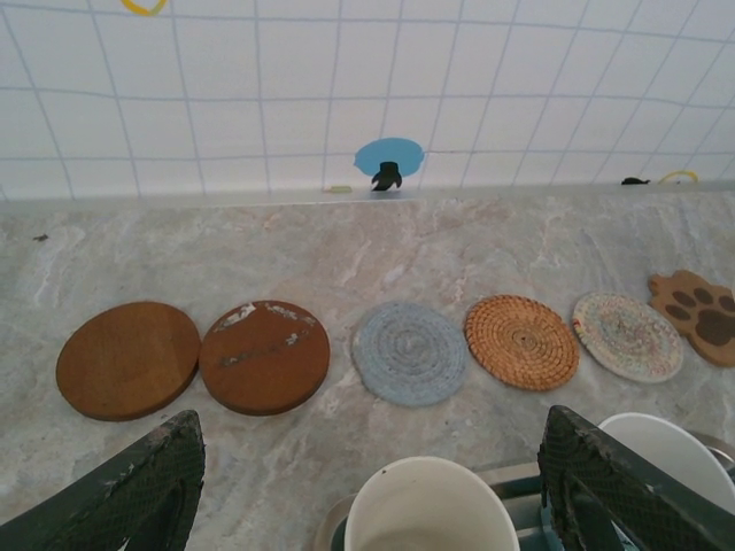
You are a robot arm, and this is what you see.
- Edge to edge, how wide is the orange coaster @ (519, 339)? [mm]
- Maybe 108mm.
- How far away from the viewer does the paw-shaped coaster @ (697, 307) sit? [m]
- Depth: 0.475m.
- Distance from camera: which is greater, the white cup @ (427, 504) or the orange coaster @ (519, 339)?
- Farther: the orange coaster
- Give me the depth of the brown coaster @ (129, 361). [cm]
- Depth: 36.2cm.
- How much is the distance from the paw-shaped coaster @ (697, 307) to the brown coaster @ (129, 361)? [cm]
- roughly 55.8cm
